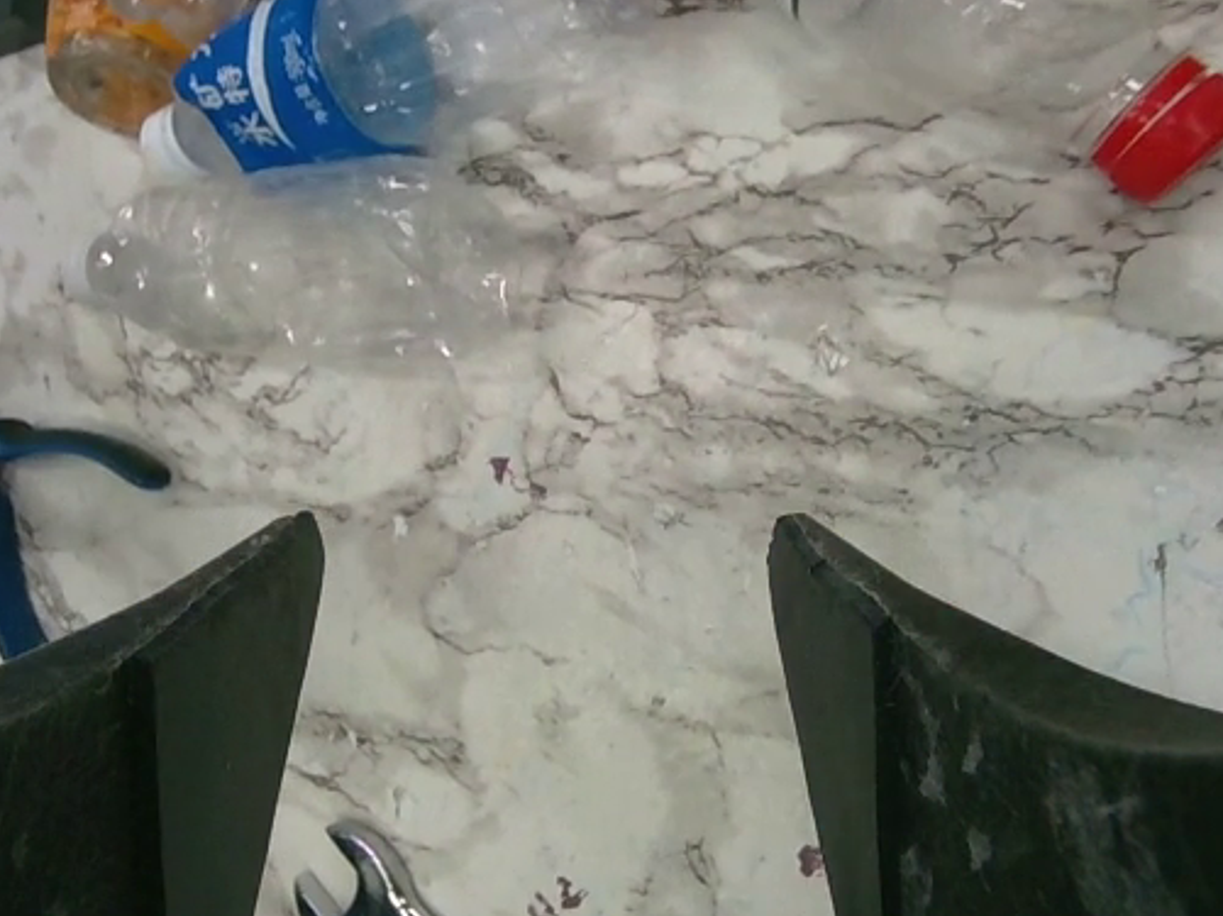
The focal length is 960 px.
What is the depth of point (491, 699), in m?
0.316
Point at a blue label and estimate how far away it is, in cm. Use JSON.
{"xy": [255, 76], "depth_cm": 31.8}
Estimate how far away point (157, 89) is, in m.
0.374
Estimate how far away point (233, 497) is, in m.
0.381
